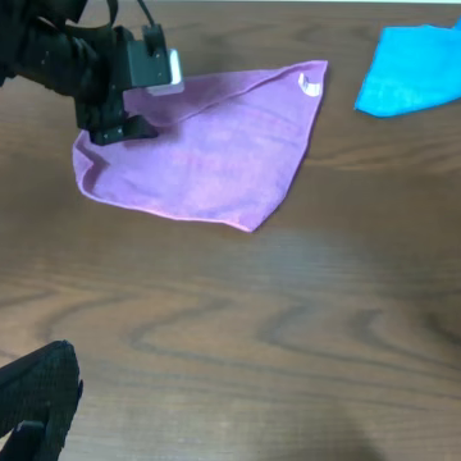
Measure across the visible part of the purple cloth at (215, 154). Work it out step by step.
Actual size ≈ 29.4 cm
Endpoints: (76, 173), (307, 142)
Apparent size = √((307 - 76)² + (173 - 142)²) = 233 px
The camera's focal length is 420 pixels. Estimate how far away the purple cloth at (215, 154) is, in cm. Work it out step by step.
Distance = focal length × actual size / apparent size = 420 × 29.4 / 233 = 53.0 cm
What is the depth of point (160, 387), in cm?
40.5
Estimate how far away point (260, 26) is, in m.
0.664
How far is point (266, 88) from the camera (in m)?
0.586
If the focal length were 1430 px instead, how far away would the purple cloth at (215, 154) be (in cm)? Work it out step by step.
Distance = focal length × actual size / apparent size = 1430 × 29.4 / 233 = 180.4 cm
